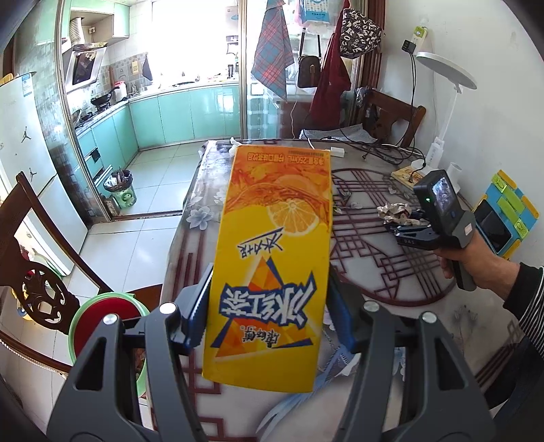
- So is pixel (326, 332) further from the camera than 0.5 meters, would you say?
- no
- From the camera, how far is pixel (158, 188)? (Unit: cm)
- Looks like 175.8 centimeters.
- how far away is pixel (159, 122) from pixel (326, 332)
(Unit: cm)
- Roughly 280.2 centimeters.
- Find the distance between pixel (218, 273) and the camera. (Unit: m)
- Roughly 0.093 meters.
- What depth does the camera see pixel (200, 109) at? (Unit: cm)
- The depth is 222.9 centimeters.
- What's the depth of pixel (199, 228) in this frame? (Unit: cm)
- Roughly 38.8 centimeters from the viewpoint.
